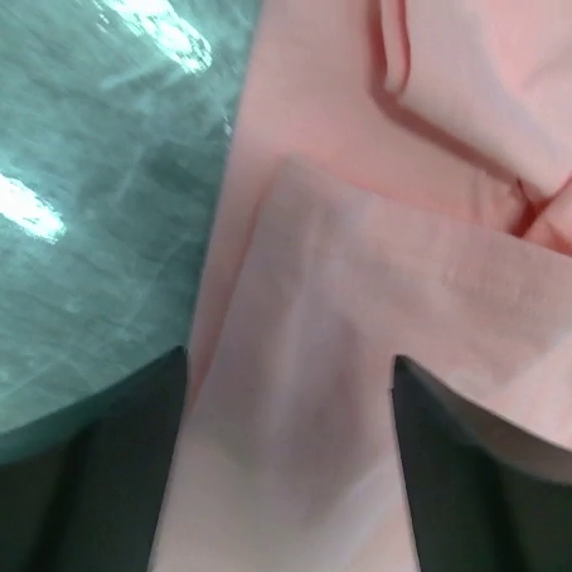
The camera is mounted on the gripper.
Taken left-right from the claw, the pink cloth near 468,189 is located 7cm to the right.
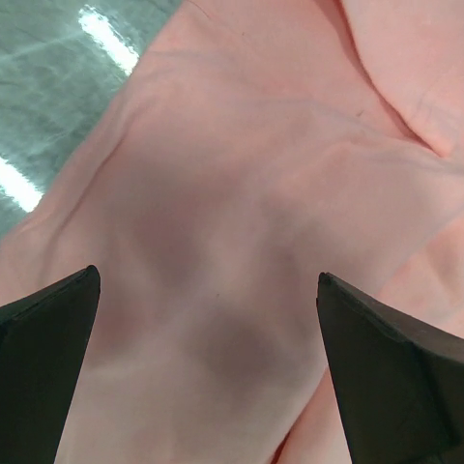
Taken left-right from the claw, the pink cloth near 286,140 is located 4cm to the right.
